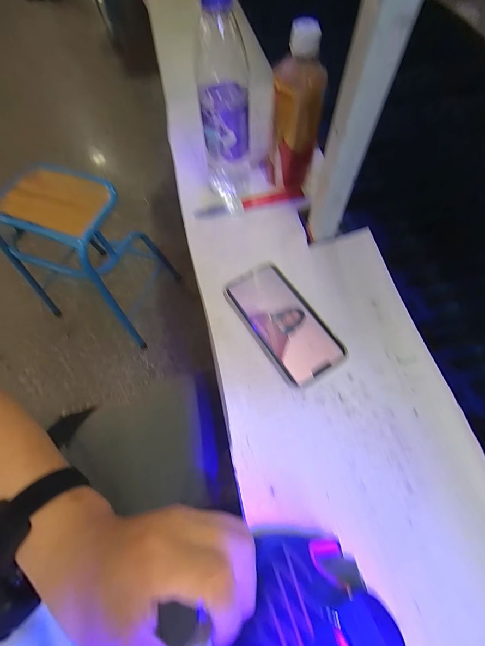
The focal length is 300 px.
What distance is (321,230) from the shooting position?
1.365ft

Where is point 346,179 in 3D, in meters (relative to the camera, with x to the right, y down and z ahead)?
(0.121, -0.167, 0.355)

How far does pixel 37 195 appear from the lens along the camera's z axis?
855 mm

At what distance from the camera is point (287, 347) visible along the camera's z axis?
0.361 meters

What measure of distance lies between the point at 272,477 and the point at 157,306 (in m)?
0.950

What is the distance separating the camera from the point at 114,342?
3.826ft

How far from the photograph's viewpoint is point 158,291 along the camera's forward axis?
1170 millimetres

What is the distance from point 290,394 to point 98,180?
2.716ft

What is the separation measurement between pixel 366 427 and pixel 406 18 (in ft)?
1.153

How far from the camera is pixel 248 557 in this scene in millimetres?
186

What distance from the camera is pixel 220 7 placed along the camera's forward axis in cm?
30.2

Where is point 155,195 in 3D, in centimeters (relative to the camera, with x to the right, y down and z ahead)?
(-51.8, -76.2, 181.5)

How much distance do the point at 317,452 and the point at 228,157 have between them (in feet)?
1.260

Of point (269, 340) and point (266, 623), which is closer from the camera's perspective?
point (266, 623)

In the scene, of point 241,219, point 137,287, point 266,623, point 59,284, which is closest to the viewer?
point 266,623

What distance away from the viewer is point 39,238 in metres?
0.982

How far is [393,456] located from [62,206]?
0.979 metres

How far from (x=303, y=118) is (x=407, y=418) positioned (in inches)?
15.50

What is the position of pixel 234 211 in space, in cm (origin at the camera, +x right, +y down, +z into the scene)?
(-1.2, -17.0, 46.2)

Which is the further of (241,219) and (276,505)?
(241,219)

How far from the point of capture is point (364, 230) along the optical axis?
0.416 metres

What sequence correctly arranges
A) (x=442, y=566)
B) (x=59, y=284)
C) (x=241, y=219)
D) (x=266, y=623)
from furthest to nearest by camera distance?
1. (x=59, y=284)
2. (x=241, y=219)
3. (x=442, y=566)
4. (x=266, y=623)

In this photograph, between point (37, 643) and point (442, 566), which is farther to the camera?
point (442, 566)
